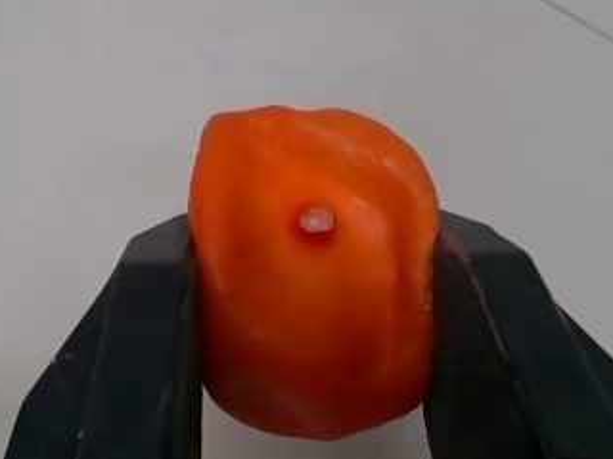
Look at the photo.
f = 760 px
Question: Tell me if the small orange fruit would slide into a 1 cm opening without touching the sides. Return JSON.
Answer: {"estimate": false}

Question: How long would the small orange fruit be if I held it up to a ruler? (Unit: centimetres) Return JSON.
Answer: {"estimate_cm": 3.6}

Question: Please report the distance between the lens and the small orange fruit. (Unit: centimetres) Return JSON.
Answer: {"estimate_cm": 8.0}

